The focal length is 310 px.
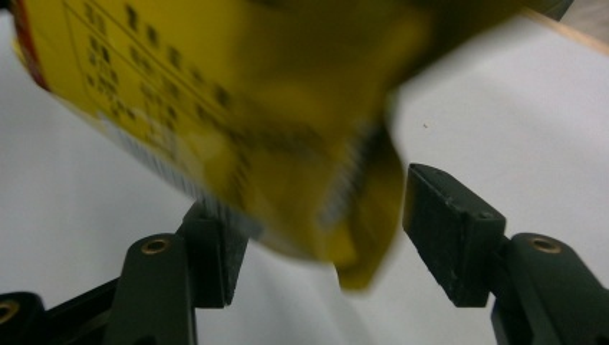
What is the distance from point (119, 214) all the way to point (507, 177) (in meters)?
0.23

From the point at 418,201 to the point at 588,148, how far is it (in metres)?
0.21

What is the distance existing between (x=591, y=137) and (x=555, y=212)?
0.291 feet

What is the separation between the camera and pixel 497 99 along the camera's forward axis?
24.5cm

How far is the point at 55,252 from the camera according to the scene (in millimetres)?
153

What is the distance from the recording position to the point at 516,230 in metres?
0.17

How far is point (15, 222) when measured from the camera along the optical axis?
16.2cm

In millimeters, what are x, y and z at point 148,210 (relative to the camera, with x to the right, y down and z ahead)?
(-84, 21, 169)

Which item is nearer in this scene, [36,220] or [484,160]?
[36,220]

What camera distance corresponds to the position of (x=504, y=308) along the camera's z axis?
65 mm

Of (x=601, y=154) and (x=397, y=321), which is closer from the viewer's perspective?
(x=397, y=321)

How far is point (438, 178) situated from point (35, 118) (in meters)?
0.25

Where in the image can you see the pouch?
[216, 92]

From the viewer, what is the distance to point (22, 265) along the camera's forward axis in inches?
5.83

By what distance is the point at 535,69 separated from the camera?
276mm

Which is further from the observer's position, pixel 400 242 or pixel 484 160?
pixel 484 160

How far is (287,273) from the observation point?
0.15m

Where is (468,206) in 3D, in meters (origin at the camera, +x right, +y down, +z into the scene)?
(0.039, 0.008, 0.073)
